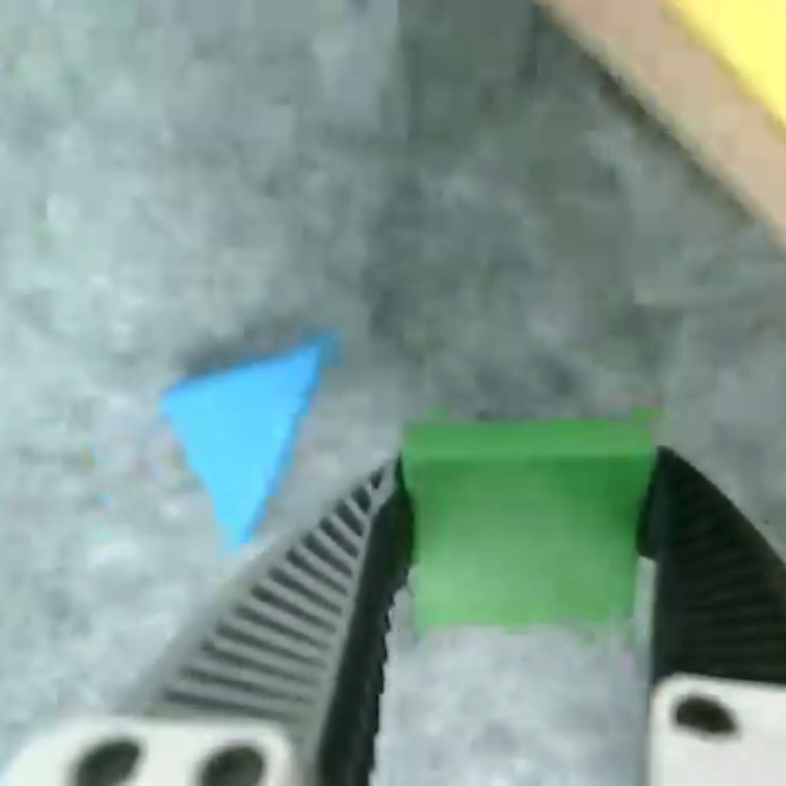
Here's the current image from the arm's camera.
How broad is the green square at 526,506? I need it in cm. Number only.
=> 3.6
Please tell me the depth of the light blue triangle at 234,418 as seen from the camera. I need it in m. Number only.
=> 0.131
